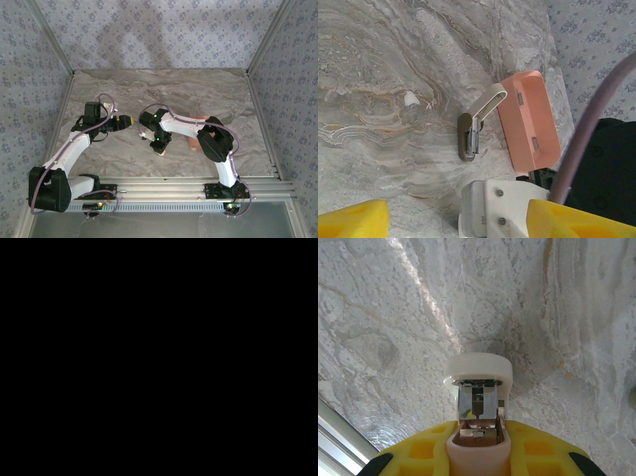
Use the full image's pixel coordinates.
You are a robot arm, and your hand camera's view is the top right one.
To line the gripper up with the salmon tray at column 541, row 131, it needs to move 17 centimeters right.
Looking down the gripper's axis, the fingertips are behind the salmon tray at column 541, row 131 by 36 centimeters.
